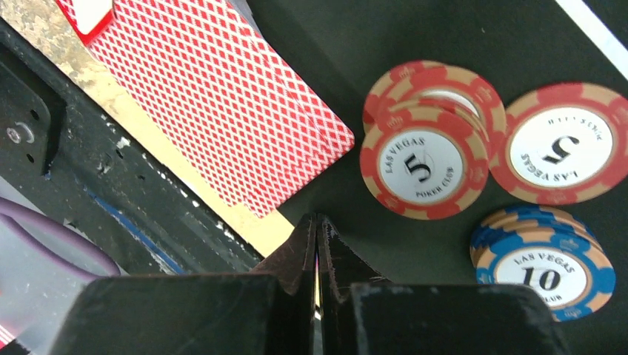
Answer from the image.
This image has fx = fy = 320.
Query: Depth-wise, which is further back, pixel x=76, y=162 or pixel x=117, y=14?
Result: pixel x=76, y=162
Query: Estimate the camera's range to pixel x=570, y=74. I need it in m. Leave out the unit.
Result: 0.091
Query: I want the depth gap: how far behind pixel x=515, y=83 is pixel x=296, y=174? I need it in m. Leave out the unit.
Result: 0.028
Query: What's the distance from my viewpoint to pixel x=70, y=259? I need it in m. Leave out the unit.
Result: 0.263
